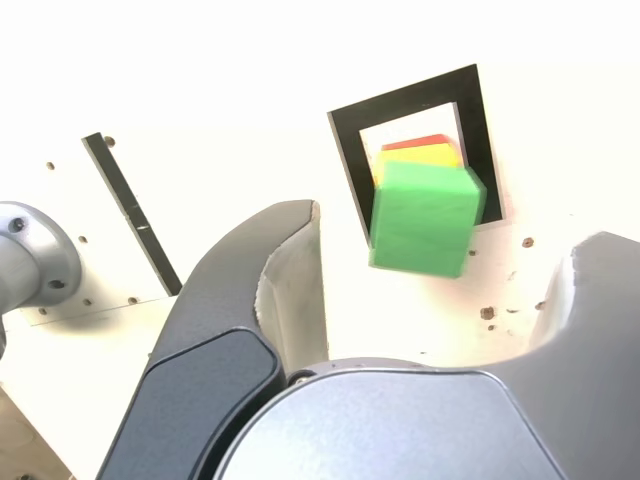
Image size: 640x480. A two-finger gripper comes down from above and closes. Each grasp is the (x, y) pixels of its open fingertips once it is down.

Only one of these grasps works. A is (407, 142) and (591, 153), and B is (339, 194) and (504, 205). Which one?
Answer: B

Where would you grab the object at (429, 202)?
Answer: [[355, 199], [484, 210]]

